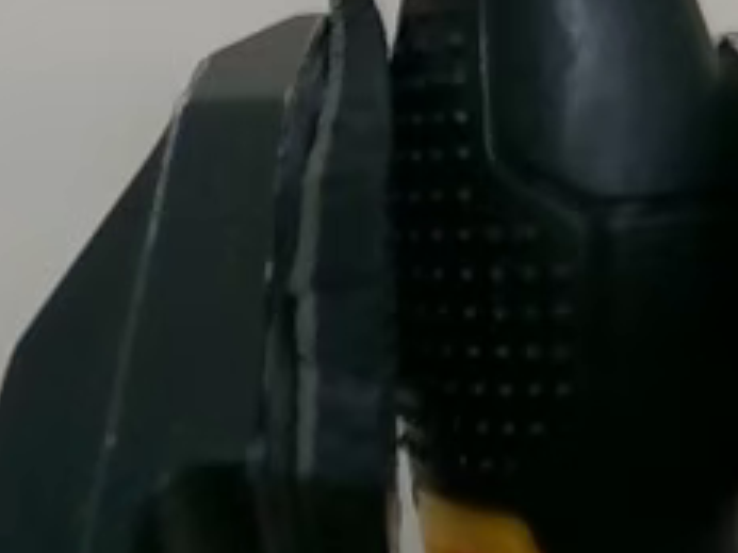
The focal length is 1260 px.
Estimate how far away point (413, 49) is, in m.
0.084
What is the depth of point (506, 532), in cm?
7.7
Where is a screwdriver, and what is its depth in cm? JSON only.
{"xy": [579, 436], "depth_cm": 7.5}
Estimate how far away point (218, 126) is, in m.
0.067
